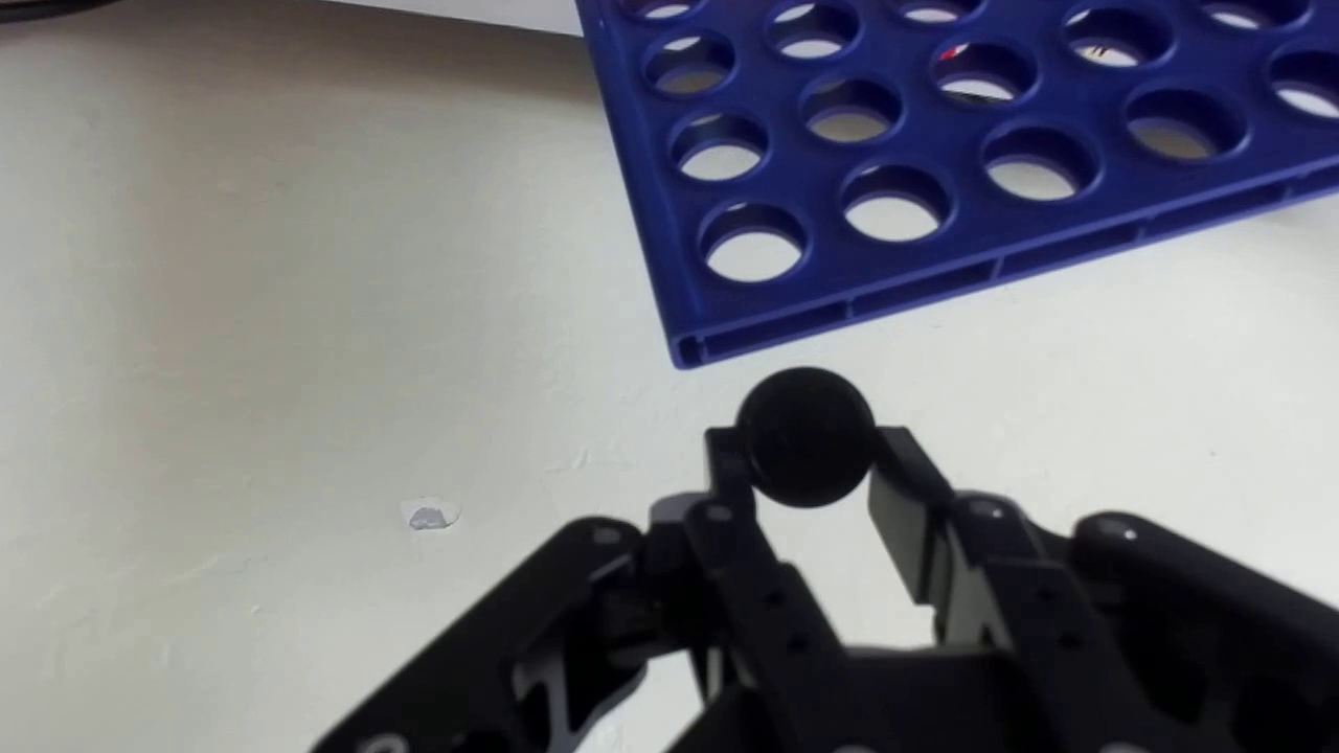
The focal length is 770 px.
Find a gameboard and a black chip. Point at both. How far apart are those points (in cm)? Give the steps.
Gameboard: pixel (930, 133), depth: about 18.9 cm
Black chip: pixel (807, 432), depth: about 16.5 cm
Difference across the image: about 8.0 cm
Depth difference = 18.9 - 16.5 = 2.4 cm
Total distance = sqrt(difference across the image^2 + depth difference^2) = sqrt(8.0^2 + 2.4^2) = 8.4 cm
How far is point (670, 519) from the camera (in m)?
0.133
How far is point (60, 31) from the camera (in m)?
0.324
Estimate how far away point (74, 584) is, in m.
0.231
